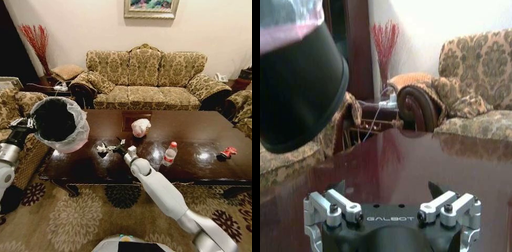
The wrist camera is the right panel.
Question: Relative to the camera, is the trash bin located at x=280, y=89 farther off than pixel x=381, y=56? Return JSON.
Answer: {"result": false}

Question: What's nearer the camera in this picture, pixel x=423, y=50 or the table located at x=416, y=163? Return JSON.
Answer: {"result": "table located at x=416, y=163"}

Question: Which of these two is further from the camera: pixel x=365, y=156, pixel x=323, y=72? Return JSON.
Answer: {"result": "pixel x=365, y=156"}

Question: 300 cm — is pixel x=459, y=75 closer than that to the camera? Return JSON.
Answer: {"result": true}

